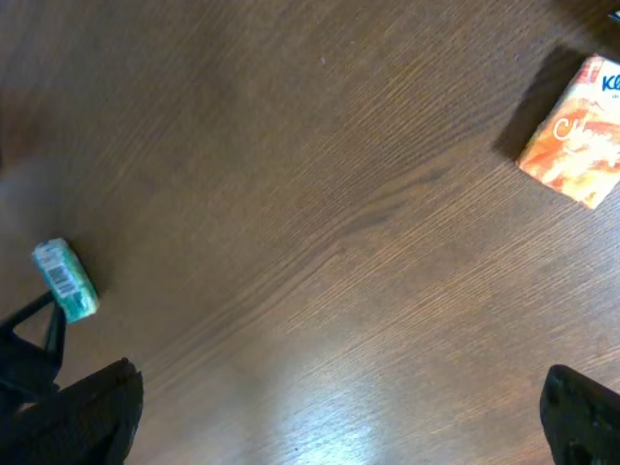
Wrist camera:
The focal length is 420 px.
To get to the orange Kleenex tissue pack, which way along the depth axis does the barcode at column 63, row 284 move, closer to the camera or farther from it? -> closer
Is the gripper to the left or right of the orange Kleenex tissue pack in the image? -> left
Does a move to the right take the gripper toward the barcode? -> nope
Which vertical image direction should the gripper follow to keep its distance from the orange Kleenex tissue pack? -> down
